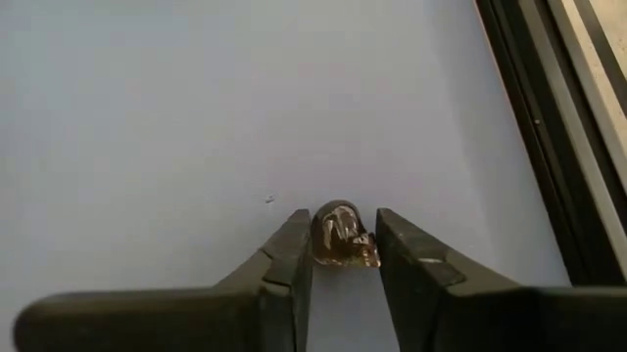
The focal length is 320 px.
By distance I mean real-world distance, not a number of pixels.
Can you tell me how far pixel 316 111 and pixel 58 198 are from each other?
0.096 meters

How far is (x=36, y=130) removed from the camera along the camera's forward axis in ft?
0.369

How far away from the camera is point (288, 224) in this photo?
9.1 cm

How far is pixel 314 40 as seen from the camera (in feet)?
0.442

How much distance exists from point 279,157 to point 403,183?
0.158 feet

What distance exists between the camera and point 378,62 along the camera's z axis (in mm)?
135

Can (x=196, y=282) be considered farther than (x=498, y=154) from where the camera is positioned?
No

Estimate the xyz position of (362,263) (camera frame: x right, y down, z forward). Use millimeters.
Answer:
(16, 28, 100)

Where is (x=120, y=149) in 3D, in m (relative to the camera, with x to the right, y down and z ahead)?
(-0.069, -0.009, 0.114)

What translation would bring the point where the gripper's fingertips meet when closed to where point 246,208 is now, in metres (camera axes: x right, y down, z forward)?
(-0.034, -0.006, 0.004)

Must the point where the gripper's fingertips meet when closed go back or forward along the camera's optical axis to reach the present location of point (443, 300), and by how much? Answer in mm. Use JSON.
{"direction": "back", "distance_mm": 50}

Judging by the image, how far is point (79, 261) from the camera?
10.3cm

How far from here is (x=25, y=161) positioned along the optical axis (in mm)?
109

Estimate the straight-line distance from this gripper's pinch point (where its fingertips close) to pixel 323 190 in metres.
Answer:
0.016

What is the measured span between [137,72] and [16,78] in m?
0.043

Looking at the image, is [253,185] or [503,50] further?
[503,50]

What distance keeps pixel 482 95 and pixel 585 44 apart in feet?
0.137

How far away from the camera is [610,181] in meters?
0.113

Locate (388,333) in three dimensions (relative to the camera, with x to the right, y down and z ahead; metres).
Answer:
(0.026, 0.054, 0.107)

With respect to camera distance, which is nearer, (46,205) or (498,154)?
(46,205)

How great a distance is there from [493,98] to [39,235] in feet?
0.588

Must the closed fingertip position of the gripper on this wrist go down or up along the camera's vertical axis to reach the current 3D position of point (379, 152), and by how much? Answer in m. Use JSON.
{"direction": "up", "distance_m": 0.027}

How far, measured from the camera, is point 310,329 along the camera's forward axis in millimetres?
105

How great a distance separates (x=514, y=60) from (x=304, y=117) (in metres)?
0.094

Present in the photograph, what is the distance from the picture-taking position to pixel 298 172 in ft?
0.389
